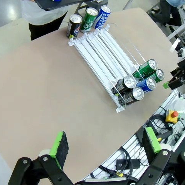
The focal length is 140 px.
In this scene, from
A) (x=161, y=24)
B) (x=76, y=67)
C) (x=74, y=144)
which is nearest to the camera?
(x=74, y=144)

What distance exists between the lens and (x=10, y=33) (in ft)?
4.647

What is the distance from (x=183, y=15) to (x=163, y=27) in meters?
0.657

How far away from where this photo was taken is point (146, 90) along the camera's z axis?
1.711 feet

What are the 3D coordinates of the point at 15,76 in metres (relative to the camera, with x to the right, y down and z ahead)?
(-0.305, -0.066, 0.495)

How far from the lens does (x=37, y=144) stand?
1.504 feet

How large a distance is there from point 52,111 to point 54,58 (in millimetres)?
223

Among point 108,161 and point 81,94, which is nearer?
point 81,94

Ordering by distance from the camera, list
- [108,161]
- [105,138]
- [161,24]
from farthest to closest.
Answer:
[161,24]
[108,161]
[105,138]

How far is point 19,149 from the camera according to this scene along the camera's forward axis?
0.433 metres

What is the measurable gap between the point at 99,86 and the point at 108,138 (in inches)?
8.69

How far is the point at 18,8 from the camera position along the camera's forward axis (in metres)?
1.537

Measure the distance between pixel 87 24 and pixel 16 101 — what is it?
44.7 cm

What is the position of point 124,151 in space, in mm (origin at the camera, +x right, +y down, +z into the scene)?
(169, 313, 676)

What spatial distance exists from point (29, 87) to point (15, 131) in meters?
0.175

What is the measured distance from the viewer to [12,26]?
1.449m

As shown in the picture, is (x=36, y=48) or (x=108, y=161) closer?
(x=36, y=48)

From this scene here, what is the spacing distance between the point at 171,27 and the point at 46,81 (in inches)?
119.88

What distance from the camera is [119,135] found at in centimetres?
56.3

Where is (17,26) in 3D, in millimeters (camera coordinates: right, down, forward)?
(-961, -848, 1469)

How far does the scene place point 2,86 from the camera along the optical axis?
0.468 meters

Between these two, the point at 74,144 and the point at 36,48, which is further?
the point at 36,48

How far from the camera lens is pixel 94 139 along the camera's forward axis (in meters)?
0.528
